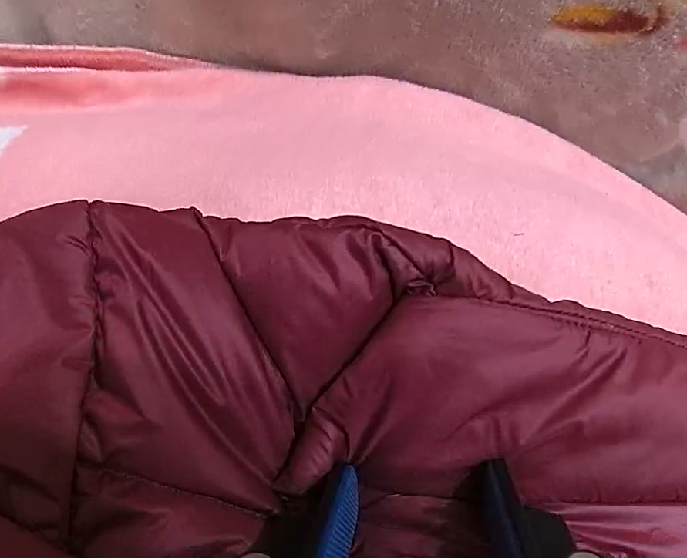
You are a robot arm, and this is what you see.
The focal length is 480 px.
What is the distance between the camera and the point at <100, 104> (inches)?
About 7.5 inches
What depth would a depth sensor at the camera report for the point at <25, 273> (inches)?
About 3.6 inches
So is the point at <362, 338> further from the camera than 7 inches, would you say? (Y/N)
N
